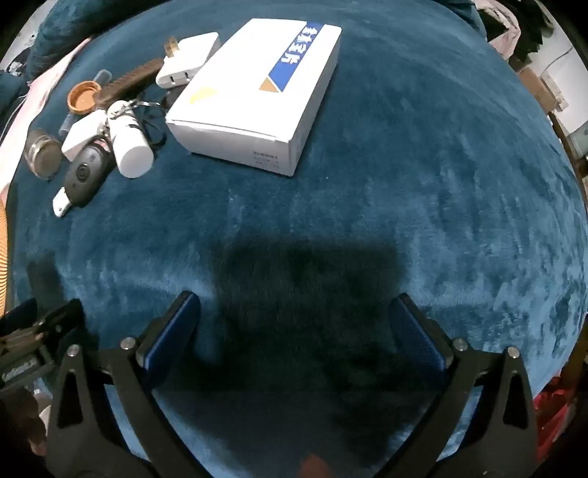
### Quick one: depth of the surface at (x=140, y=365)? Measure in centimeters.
Looks like 5.7 cm.

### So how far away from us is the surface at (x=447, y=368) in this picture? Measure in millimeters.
56 mm or so.

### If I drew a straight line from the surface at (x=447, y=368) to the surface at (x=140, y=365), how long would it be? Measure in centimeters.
Looks like 10.8 cm.

